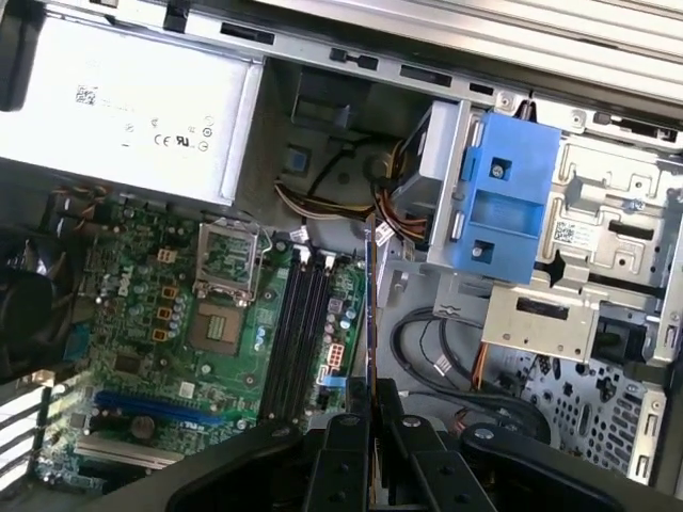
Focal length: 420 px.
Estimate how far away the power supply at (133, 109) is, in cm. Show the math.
Real span ≈ 11.4 cm
Endpoints: (28, 86), (246, 135)
Apparent span = sqrt((246 - 28)^2 + (135 - 86)^2) = 223 px
Depth = focal length * real span / apparent span = 420 * 11.4 / 223 = 21.5 cm
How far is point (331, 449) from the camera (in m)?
0.098
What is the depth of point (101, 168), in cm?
21.7
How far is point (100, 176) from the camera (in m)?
0.217
